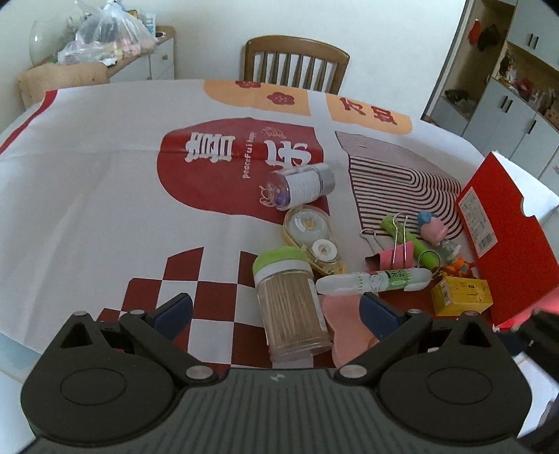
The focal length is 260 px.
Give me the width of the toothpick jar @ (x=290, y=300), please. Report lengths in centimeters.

Looks like 4.1 centimeters.

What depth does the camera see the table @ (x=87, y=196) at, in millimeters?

The depth is 249 millimeters.

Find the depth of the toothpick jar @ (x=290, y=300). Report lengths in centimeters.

17.4 centimeters or so.

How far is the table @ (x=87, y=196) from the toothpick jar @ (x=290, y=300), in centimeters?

Approximately 26.1 centimeters.

